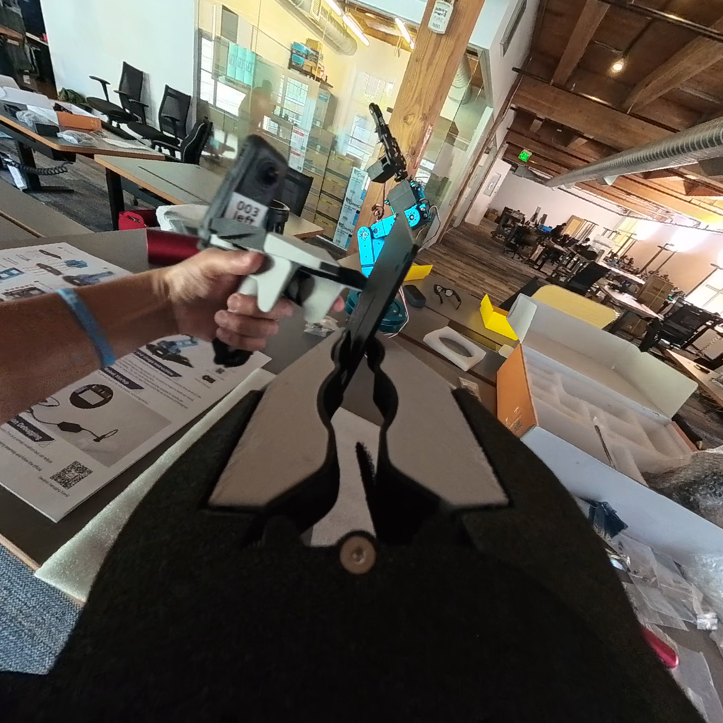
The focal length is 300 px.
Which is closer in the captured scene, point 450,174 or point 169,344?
point 169,344

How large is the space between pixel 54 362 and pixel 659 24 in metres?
6.239

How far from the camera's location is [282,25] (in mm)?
3598

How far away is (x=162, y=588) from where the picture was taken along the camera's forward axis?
0.051m

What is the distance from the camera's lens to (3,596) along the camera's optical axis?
867mm

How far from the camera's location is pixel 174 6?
380.8cm

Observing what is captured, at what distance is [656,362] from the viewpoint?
73.5cm

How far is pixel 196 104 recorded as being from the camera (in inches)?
169.82

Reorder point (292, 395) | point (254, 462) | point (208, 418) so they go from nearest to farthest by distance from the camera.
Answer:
1. point (254, 462)
2. point (292, 395)
3. point (208, 418)

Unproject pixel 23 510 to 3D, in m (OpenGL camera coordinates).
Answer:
(-0.263, -0.116, -0.236)

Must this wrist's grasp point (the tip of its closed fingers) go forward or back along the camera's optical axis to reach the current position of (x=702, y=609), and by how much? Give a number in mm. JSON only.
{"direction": "forward", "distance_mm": 217}

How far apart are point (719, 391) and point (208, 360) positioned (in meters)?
3.977

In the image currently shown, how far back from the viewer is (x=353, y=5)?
131.06 inches

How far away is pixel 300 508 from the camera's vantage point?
0.068 meters

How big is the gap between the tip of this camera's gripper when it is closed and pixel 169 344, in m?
0.375

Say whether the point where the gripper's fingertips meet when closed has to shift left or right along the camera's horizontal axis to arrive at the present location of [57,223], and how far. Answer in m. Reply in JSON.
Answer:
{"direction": "left", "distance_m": 1.135}

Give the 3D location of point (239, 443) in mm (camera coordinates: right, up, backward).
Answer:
(-31, -21, -77)

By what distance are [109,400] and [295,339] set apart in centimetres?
26.9

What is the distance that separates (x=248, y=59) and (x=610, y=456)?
5.546m

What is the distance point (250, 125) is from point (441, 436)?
552.2cm

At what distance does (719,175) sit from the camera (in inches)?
132.68

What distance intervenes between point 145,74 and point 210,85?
41.05 inches

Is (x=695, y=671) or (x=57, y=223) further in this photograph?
(x=57, y=223)

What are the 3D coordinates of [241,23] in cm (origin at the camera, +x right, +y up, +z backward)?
(-147.3, 414.1, -371.3)

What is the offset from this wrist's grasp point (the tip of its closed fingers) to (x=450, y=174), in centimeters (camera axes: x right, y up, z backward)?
(139.3, 291.4, -459.1)

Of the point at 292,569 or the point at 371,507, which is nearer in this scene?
the point at 292,569

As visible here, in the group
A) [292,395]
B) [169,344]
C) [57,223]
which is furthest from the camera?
[57,223]
